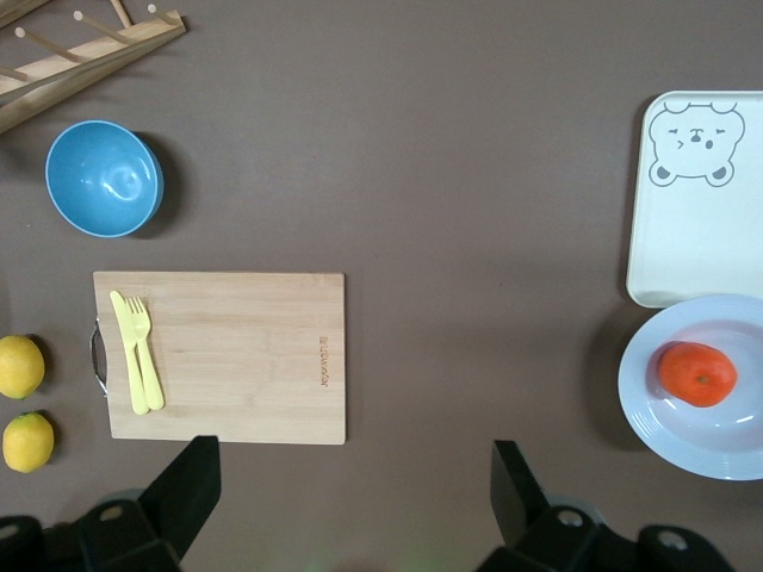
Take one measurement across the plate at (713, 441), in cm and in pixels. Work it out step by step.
Physical span ≈ 23.1 cm
Edge pixels: (690, 299), (690, 471)
Span in pixels = 471 − 299 = 172 px
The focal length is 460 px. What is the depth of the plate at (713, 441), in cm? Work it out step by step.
Depth = focal length × physical span ÷ span in pixels = 460 × 23.1 ÷ 172 = 61.8 cm
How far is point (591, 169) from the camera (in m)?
0.576
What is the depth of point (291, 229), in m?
0.597
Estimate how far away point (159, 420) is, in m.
0.639
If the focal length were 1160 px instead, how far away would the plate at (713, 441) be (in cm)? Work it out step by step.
Depth = focal length × physical span ÷ span in pixels = 1160 × 23.1 ÷ 172 = 155.8 cm
